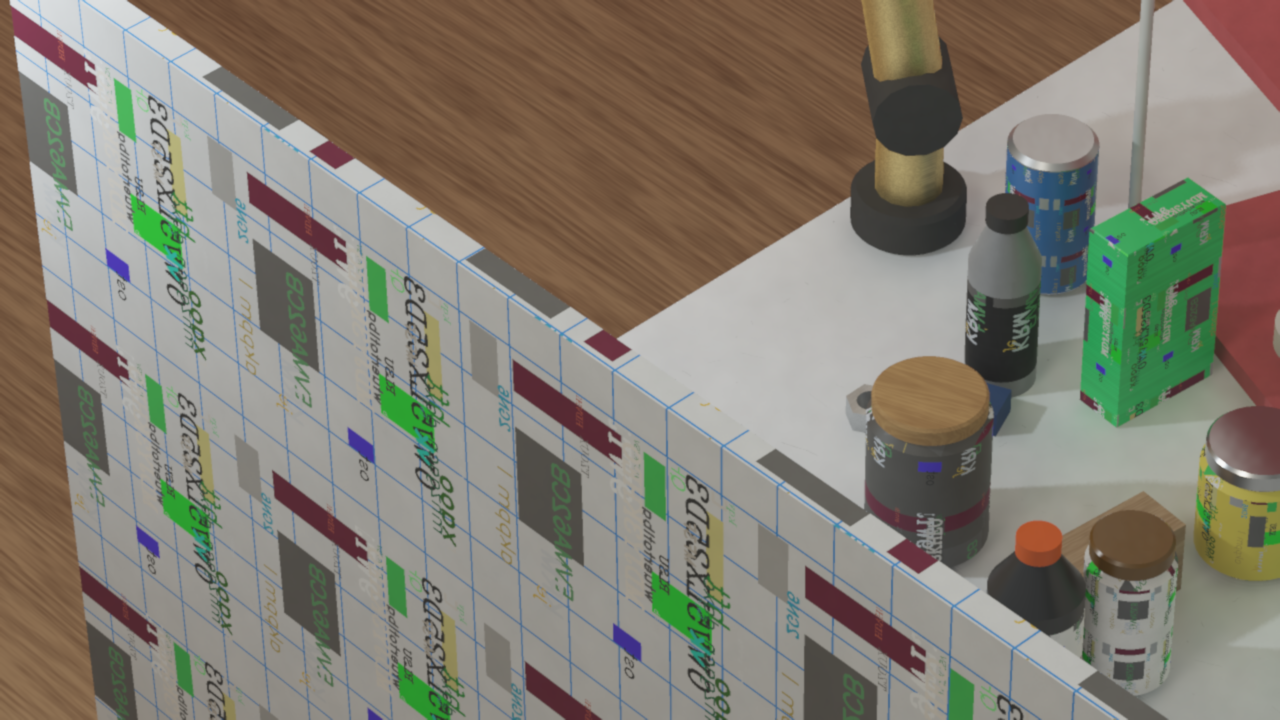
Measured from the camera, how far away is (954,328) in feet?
11.508

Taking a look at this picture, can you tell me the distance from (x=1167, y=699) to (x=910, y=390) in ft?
0.879

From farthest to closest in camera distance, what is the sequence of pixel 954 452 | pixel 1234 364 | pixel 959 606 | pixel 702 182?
pixel 702 182 > pixel 1234 364 > pixel 954 452 > pixel 959 606

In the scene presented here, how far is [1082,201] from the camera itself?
3482mm

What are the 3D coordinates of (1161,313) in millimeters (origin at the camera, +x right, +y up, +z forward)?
(363, 32, 3382)

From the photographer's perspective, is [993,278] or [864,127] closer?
[993,278]

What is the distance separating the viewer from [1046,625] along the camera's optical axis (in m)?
3.131

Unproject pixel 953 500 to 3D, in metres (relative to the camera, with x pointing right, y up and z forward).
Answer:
(0.211, -0.095, 3.267)

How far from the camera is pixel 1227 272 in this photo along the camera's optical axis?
11.564 ft

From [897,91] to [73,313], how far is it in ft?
2.313

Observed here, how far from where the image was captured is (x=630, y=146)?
4859 millimetres

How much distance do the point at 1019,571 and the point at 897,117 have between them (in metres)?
0.481

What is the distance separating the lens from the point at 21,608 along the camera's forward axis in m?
4.359

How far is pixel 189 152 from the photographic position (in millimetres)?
2840

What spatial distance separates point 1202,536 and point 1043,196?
0.307 metres

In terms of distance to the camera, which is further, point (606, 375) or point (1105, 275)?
point (1105, 275)

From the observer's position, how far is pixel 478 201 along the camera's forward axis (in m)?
4.795

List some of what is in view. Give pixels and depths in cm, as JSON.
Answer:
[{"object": "can", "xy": [1056, 193], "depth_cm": 346.8}, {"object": "jar", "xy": [931, 456], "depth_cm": 323.8}]
